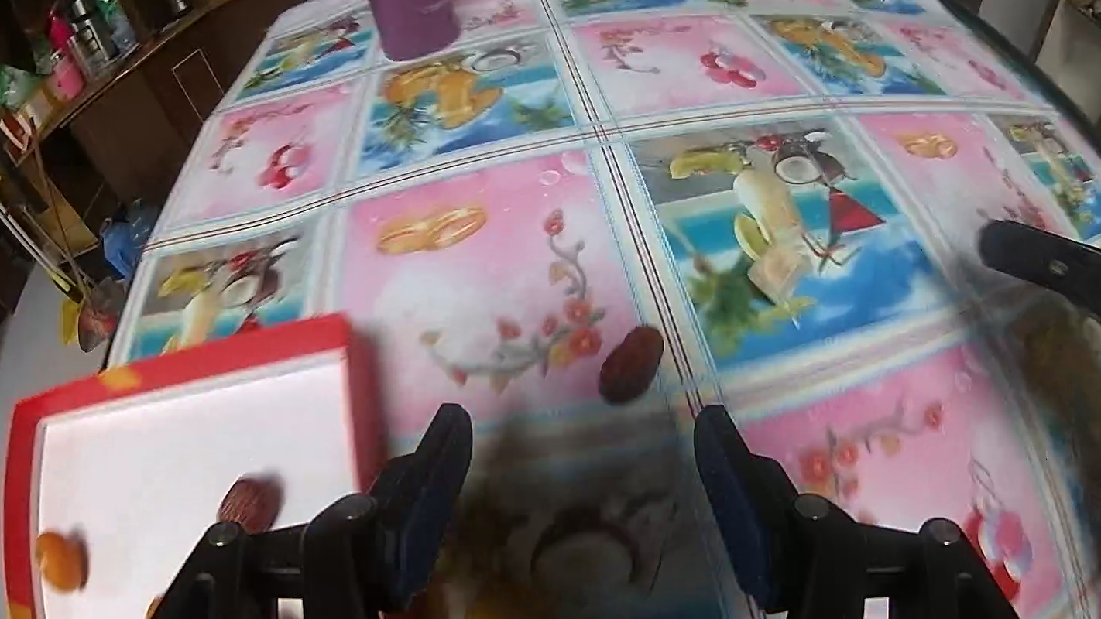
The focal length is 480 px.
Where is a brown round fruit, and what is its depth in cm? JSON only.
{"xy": [632, 365], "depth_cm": 16.3}
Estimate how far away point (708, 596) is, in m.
0.122
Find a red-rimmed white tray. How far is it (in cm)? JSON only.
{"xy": [301, 389], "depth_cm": 16.5}
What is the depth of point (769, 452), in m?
0.146
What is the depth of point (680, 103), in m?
0.255
